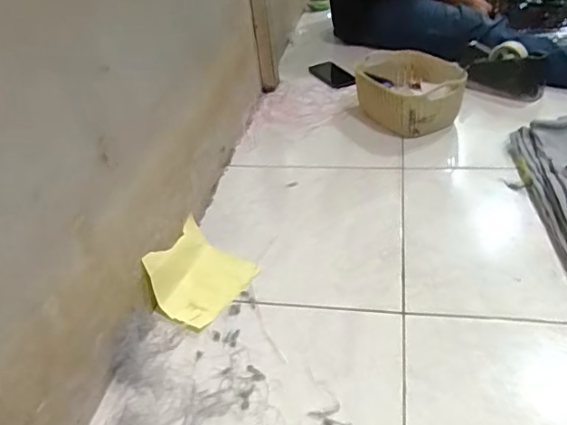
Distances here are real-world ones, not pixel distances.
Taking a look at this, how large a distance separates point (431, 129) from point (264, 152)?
1.286 ft

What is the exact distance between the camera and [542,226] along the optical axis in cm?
88.9

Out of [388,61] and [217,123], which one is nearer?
[217,123]

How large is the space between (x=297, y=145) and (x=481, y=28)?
0.740 m

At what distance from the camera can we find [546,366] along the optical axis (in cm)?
66.8

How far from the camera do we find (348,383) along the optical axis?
665mm

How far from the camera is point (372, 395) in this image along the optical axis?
0.648m

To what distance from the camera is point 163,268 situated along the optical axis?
0.809 m

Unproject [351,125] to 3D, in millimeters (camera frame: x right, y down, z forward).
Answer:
(169, -217, 1287)

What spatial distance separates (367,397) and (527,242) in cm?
40.8

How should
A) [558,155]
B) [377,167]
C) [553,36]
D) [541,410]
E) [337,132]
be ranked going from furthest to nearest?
[553,36]
[337,132]
[377,167]
[558,155]
[541,410]

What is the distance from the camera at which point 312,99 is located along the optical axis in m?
1.434

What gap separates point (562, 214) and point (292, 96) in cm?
80.4

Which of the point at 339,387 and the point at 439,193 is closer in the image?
the point at 339,387

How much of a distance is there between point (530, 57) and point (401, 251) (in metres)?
0.765

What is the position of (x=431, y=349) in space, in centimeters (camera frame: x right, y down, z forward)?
(20.2, 18.7, 70.7)

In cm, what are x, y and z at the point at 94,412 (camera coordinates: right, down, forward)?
(-24.5, 26.0, 66.7)

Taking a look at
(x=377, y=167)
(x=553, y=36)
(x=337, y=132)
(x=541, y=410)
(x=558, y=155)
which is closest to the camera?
(x=541, y=410)

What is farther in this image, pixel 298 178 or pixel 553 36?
pixel 553 36

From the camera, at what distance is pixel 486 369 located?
679 millimetres

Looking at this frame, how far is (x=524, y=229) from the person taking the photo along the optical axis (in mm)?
893

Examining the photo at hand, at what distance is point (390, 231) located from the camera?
0.909m

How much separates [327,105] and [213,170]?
18.91 inches
